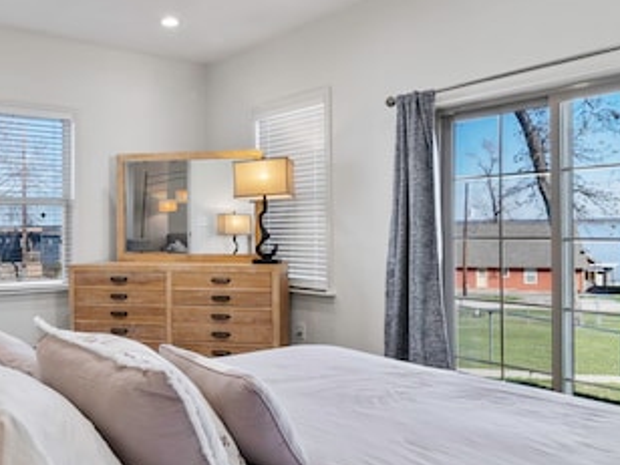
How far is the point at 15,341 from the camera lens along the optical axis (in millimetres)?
1407

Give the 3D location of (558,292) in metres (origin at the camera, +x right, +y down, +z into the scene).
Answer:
(1.28, 0.33, 3.37)

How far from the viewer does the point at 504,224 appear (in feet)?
12.0

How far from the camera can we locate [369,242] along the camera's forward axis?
4.17m

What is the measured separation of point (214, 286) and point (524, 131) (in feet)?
7.35

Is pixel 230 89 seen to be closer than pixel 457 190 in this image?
No

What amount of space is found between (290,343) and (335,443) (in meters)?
3.17

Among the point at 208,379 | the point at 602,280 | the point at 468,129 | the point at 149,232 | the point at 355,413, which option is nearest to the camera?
the point at 208,379

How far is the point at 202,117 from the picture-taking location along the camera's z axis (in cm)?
548

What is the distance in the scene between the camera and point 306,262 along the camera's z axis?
15.2ft

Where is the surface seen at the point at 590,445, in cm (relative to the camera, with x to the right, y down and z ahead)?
(69, 54, 161)

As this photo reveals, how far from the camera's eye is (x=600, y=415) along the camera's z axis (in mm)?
1861

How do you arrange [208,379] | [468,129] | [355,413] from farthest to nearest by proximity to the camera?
[468,129] > [355,413] > [208,379]

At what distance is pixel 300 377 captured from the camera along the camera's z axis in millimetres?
2139

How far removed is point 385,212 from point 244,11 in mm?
1718

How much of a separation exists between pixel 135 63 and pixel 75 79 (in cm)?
59

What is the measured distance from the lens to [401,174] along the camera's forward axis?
3793 millimetres

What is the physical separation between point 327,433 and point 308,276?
300 centimetres

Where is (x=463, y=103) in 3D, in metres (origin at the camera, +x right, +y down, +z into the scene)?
(0.87, -0.74, 3.71)

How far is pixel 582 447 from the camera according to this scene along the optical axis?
1589mm

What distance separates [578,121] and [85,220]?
11.4 feet

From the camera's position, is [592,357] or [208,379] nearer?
[208,379]

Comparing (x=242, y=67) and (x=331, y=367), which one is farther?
(x=242, y=67)
